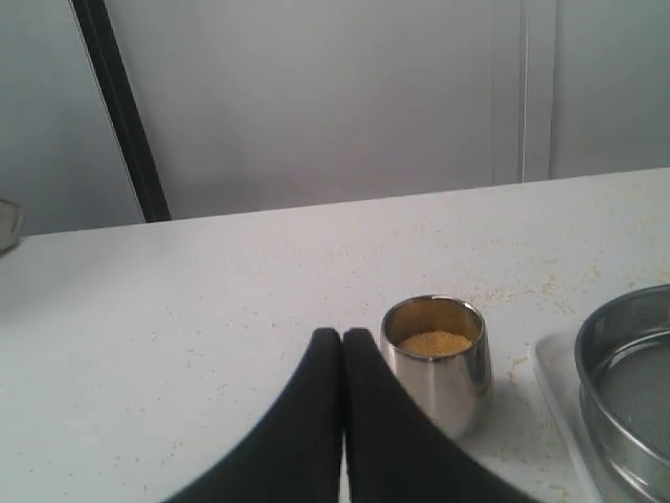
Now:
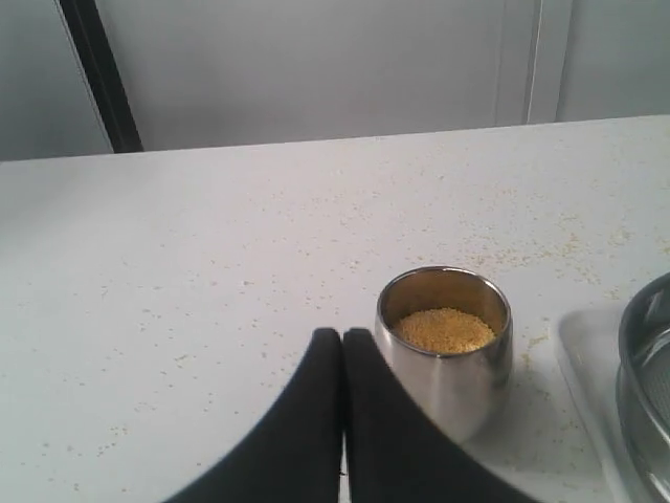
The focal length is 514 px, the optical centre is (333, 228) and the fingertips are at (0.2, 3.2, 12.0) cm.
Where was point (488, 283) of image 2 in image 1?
[467, 305]
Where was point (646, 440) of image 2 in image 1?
[603, 430]
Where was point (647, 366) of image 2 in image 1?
[607, 376]
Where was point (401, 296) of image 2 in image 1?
[401, 320]
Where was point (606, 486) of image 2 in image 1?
[572, 467]
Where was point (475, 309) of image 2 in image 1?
[460, 329]
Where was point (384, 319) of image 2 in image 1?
[388, 338]
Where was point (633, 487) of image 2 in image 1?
[595, 469]
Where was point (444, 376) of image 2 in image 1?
[436, 377]
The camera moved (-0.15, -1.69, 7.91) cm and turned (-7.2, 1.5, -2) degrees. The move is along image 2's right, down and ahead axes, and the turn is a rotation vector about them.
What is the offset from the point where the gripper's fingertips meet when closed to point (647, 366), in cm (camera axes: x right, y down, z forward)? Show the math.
Match in image 1: (607, 376)
Lens distortion: small
With the camera's turn undone = (607, 376) rotated by (7.2, -1.5, 2) degrees = (579, 315)
Parallax in x = 579 - 647 = -68 px
Pixels from centre = 579 - 333 = 246 px
Depth = (focal length · move right - pixels from centre · move ahead) / parallax = (514 · (-0.15) - 246 · 7.91) / (-68) = (-77.1 - 1945.86) / (-68) = -2022.96 / (-68) = 29.7 cm
Right of the camera ≈ 17.9 cm
Down from the camera ≈ 7.8 cm
From the fingertips = (right, down, depth) - fingertips = (17.9, 7.8, 29.7) - (0.2, 3.2, 12.0) = (17.7, 4.6, 17.7) cm
Would closing now pinch that exact spot? no
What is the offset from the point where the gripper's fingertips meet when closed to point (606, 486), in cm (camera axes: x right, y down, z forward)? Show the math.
Match in image 1: (572, 467)
Lens distortion: small
With the camera's turn undone = (572, 467) rotated by (7.2, -1.5, 2) degrees = (538, 398)
Parallax in y = 398 - 486 = -88 px
Pixels from centre = 398 - 228 = 170 px
Depth = (focal length · move down - pixels from centre · move ahead) / parallax = (514 · (-1.69) - 170 · 7.91) / (-88) = (-868.66 - 1344.7) / (-88) = -2213.36 / (-88) = 25.2 cm
Right of the camera ≈ 13.3 cm
Down from the camera ≈ 12.5 cm
From the fingertips = (right, down, depth) - fingertips = (13.3, 12.5, 25.2) - (0.2, 3.2, 12.0) = (13.1, 9.3, 13.2) cm
Would closing now pinch that exact spot? no
